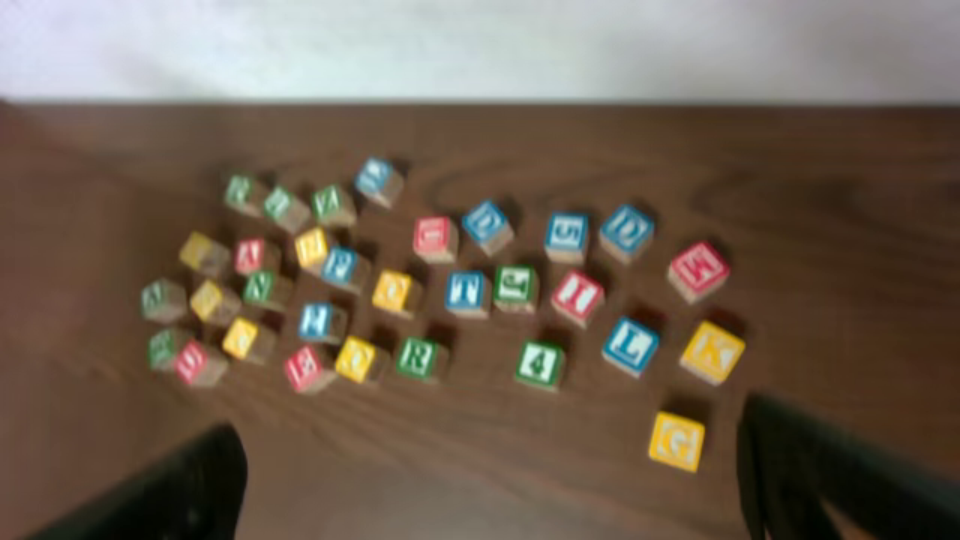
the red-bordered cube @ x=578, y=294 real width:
34mm
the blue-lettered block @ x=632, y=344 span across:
31mm
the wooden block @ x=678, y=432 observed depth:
320mm
